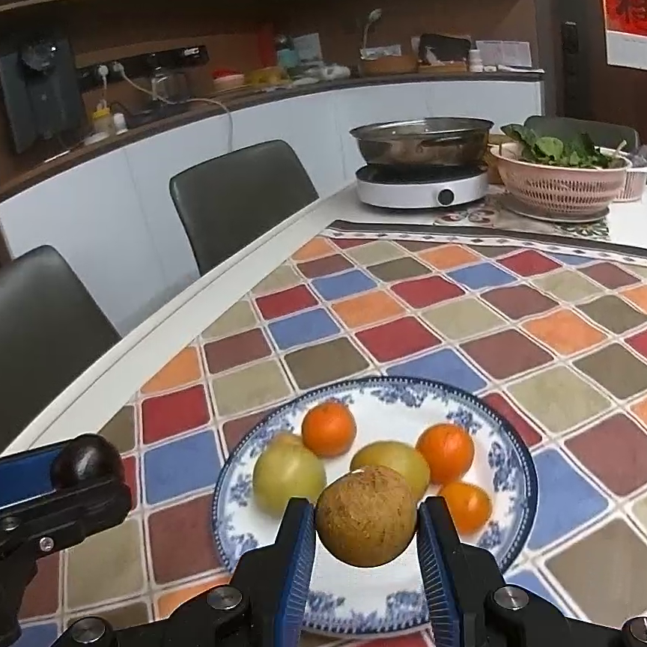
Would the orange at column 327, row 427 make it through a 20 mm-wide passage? nope
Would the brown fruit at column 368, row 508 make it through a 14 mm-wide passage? nope
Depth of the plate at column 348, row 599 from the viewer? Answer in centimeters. 24.0 cm.
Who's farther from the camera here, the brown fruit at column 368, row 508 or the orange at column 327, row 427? The orange is the farther one.
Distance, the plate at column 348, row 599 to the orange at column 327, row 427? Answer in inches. Roughly 4.9 in.
